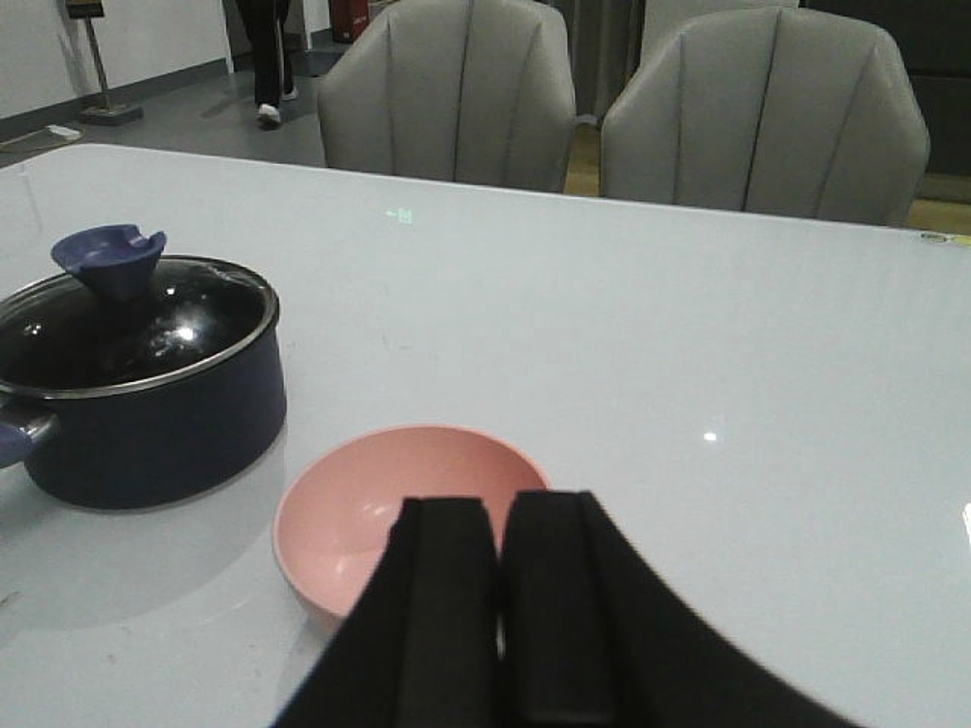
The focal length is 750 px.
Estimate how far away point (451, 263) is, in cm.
73.9
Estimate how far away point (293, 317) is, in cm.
63.9
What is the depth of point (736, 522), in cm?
43.3
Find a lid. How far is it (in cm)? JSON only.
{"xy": [72, 342], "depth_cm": 42.4}
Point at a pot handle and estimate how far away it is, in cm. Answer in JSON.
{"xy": [25, 425], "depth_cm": 38.1}
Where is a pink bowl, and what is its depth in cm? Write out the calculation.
Location: (339, 508)
Endpoints: (280, 563), (515, 450)
Span in the image = √((515 − 280)² + (563 − 450)²) = 261 px
True span ≈ 13.3 cm
Distance = focal length × true span / span in the image = 750 × 13.3 / 261 = 38.2 cm
